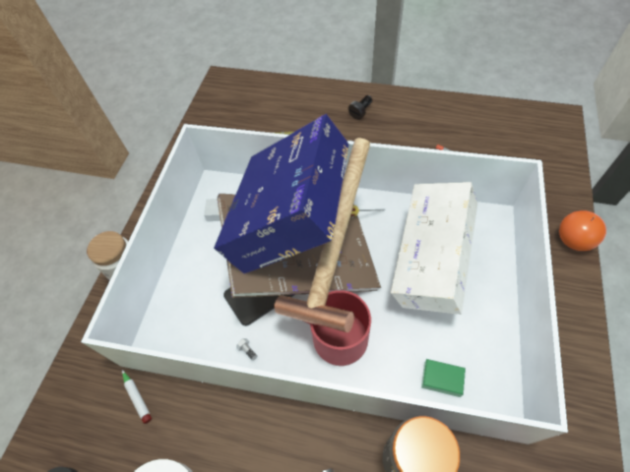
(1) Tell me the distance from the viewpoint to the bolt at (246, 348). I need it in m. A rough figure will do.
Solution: 0.66 metres
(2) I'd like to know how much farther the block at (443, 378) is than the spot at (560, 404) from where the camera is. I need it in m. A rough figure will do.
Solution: 0.12 metres
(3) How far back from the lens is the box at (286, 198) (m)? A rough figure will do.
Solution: 0.54 metres
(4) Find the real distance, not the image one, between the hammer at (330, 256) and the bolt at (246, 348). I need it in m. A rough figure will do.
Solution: 0.20 metres
